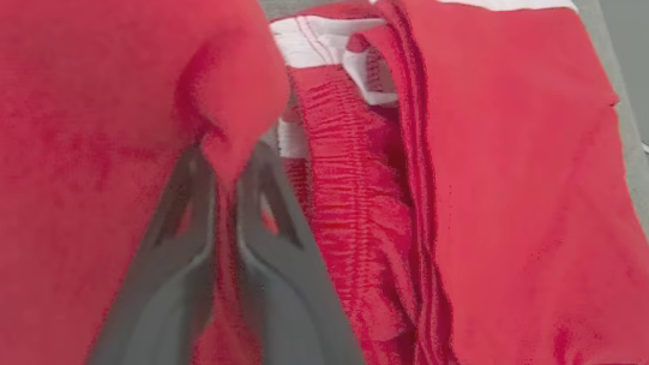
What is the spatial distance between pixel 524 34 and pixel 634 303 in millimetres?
113

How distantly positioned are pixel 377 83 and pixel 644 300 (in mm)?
141

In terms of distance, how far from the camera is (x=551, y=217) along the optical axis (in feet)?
0.792

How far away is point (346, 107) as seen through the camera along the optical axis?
197 millimetres

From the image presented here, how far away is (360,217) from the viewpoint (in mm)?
189

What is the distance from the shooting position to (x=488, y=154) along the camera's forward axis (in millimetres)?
210

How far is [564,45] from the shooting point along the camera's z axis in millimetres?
261

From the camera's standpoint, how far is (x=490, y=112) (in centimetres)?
21.5

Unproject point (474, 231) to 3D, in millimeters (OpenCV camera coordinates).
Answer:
(48, 16, 201)

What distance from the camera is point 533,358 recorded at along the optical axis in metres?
0.215

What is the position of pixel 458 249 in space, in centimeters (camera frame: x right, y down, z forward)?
(4.2, 2.1, 19.6)

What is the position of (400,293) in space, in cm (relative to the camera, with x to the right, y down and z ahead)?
(2.4, 3.5, 19.7)

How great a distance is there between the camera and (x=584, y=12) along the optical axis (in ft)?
1.022

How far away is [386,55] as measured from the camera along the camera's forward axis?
0.184 meters

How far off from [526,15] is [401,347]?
0.473 feet
